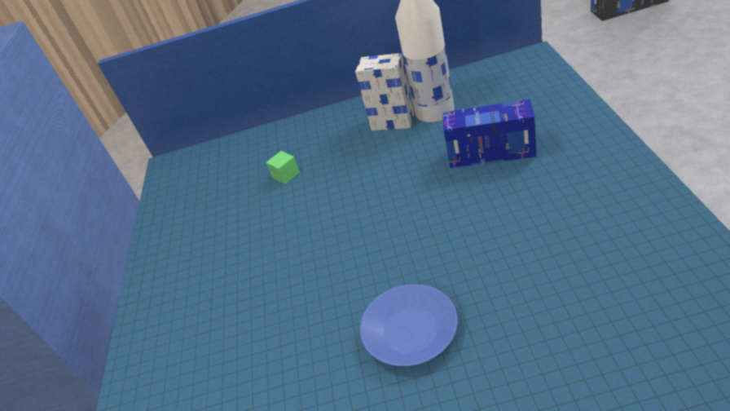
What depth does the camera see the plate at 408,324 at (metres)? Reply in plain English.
Measured from the camera, the plate at 408,324 is 0.901 meters away.
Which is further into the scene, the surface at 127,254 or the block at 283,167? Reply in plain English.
Of the surface at 127,254 and the block at 283,167, the more distant from the viewpoint is the surface at 127,254.
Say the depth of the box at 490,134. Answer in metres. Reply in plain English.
The box at 490,134 is at a depth of 1.097 meters.
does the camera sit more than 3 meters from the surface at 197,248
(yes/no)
no
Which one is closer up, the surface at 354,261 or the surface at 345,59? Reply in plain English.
Looking at the surface at 354,261 and the surface at 345,59, what sits nearer the lens is the surface at 354,261.
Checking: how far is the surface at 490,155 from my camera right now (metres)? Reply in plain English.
From the lens, the surface at 490,155 is about 1.130 meters away.
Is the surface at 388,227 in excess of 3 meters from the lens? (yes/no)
no
